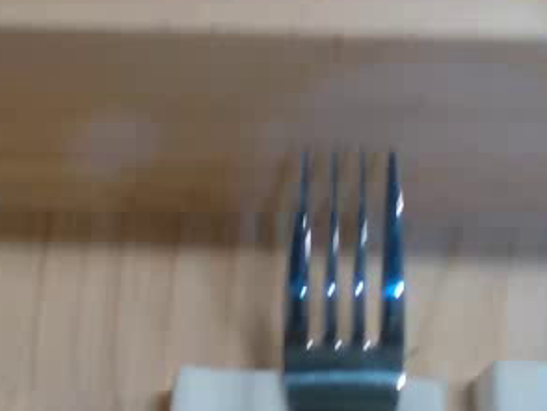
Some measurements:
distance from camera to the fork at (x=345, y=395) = 29.6 centimeters
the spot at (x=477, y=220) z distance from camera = 34.7 centimeters
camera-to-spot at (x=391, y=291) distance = 30.9 centimeters
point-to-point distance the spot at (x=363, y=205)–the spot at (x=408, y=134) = 2.3 centimeters
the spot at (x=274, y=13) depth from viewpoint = 27.3 centimeters
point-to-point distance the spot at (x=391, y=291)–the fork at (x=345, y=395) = 3.3 centimeters
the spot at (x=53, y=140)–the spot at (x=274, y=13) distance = 7.9 centimeters
